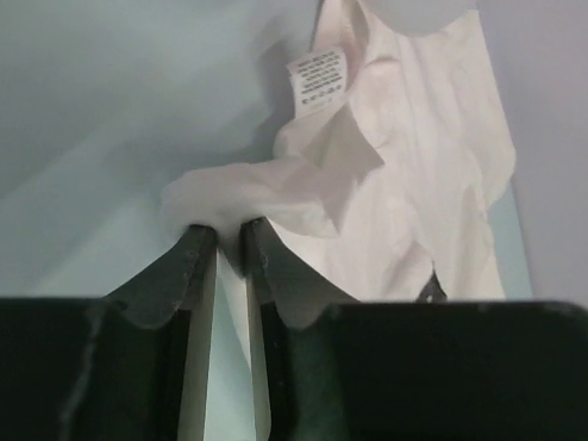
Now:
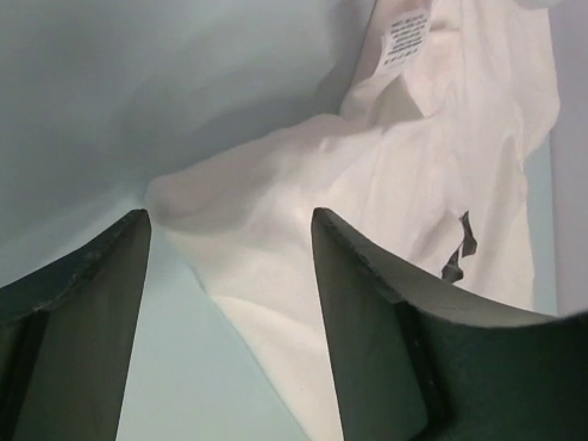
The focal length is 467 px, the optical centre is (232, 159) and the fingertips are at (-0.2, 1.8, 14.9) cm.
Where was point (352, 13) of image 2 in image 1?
[283, 60]
